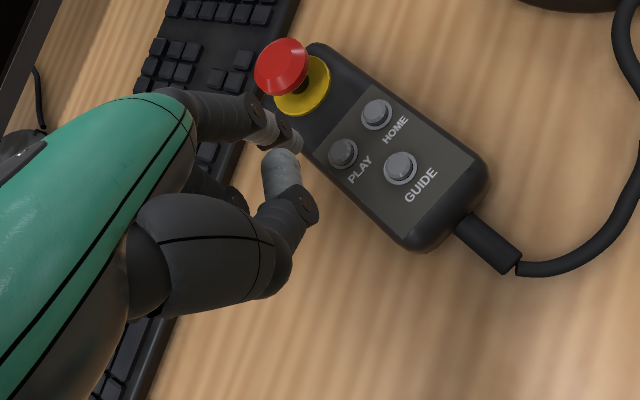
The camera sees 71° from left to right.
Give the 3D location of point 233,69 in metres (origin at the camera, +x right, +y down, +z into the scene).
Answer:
(-0.069, -0.105, 0.363)

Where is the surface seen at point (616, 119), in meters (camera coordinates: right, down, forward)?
(0.161, -0.044, 0.245)

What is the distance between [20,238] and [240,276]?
4.9cm

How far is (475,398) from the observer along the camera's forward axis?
244mm

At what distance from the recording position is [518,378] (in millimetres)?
237

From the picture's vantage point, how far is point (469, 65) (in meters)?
0.290

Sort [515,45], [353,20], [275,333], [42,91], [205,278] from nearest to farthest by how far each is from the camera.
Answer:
1. [205,278]
2. [515,45]
3. [275,333]
4. [353,20]
5. [42,91]

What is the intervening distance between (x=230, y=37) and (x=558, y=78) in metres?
0.248

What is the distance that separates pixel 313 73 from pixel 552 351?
0.210 meters

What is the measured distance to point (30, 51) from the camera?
0.433m

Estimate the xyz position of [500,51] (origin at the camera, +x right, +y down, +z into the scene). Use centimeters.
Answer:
(11.3, -9.3, 28.3)

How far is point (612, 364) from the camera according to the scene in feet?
0.723

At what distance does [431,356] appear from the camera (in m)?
0.259

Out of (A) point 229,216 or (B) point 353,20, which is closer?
(A) point 229,216

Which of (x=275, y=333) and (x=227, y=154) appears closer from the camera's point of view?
(x=275, y=333)

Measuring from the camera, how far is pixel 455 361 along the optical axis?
0.828ft

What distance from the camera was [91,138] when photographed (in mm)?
101

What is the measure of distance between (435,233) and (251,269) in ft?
0.492

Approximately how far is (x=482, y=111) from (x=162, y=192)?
227 millimetres

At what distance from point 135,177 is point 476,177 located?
0.185 metres

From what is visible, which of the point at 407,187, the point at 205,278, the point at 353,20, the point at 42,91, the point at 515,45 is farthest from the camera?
the point at 42,91

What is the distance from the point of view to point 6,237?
7.5 centimetres

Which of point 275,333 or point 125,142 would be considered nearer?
point 125,142
